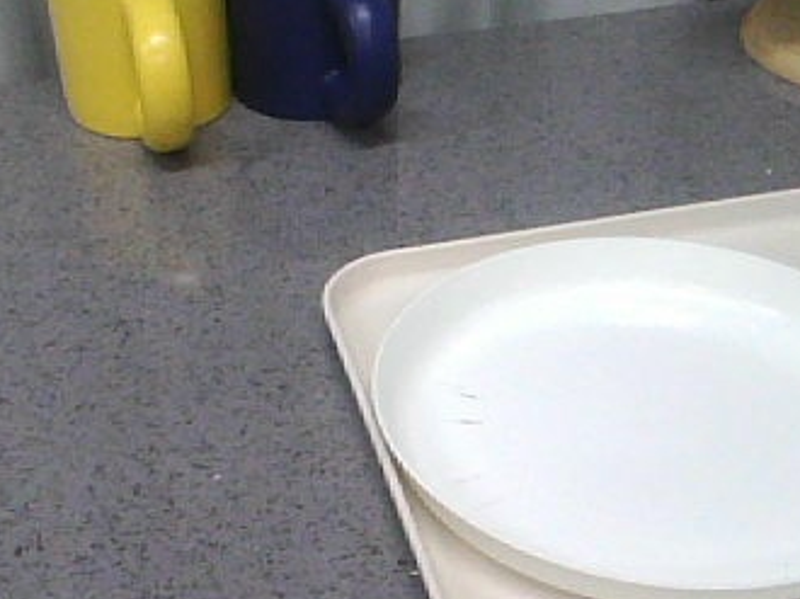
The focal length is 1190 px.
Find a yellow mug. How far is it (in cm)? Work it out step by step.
Location: (136, 13)
Endpoints: (56, 49), (225, 37)
Apparent span = sqrt((225 - 56)^2 + (49 - 37)^2) = 169 px
Actual span ≈ 8.3 cm
Distance = focal length * actual span / apparent span = 1190 * 8.3 / 169 = 58.4 cm
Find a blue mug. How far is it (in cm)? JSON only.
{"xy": [311, 1], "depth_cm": 55.7}
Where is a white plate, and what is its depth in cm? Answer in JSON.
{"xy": [660, 423], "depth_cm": 40.5}
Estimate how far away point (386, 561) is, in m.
0.367
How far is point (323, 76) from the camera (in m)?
0.583
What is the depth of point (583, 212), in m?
0.520
